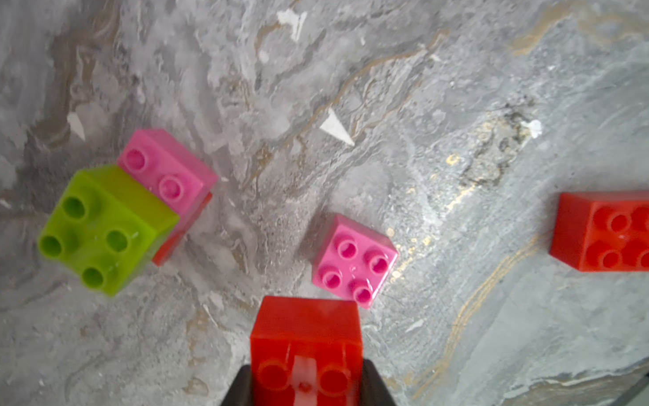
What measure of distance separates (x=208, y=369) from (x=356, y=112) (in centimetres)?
16.2

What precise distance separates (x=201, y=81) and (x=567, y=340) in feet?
0.766

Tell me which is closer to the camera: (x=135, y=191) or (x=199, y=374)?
(x=135, y=191)

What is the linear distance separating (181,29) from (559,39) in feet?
0.557

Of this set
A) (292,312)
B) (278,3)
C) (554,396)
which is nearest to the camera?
(292,312)

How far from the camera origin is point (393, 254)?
0.141 m

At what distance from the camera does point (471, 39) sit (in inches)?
5.44

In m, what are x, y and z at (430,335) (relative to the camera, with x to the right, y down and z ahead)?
(0.059, 0.070, 0.171)

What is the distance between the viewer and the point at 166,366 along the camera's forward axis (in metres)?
0.173

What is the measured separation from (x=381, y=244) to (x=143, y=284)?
13.3cm

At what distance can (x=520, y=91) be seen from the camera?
5.66 inches

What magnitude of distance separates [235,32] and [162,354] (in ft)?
0.563

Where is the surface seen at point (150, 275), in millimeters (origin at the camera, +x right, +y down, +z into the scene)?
(-98, 38, 161)

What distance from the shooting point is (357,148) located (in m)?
0.148

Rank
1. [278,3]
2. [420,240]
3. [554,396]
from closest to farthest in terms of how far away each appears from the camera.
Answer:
[278,3] < [420,240] < [554,396]

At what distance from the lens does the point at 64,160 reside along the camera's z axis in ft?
0.477

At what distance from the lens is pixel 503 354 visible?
17.5 cm

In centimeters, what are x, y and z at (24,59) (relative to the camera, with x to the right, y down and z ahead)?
(-14.5, -6.5, 13.5)

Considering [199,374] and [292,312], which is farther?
[199,374]

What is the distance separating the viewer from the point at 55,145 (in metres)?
0.144

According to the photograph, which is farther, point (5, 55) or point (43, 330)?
point (43, 330)

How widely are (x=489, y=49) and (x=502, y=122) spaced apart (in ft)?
0.103

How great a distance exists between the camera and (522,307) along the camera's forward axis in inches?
6.64
